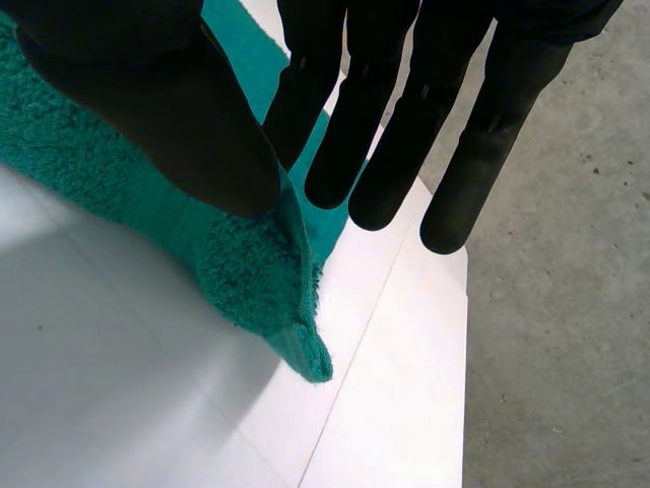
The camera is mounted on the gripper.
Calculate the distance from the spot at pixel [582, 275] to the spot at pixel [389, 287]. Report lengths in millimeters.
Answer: It comes to 438 millimeters.
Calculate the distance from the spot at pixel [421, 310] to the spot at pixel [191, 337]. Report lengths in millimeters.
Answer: It comes to 253 millimeters.
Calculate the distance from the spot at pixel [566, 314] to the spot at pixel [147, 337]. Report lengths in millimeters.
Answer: It comes to 684 millimeters.
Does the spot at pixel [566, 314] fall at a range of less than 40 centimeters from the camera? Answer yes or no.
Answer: no
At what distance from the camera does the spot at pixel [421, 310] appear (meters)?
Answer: It's 0.379 meters away.
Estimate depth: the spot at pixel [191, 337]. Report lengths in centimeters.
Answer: Around 18.0 centimeters.
